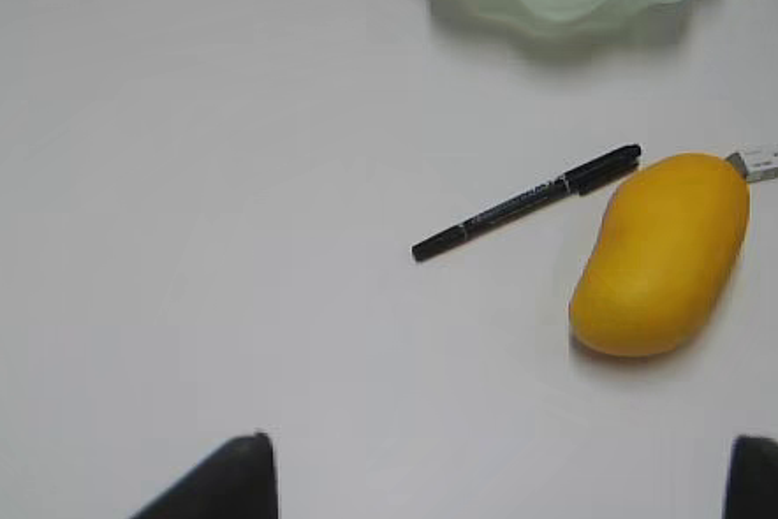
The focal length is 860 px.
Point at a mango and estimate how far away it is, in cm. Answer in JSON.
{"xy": [676, 219], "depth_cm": 37.6}
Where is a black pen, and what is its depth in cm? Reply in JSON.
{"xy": [587, 178], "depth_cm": 45.3}
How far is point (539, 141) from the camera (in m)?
0.474
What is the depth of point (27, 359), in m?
0.391
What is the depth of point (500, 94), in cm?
49.2
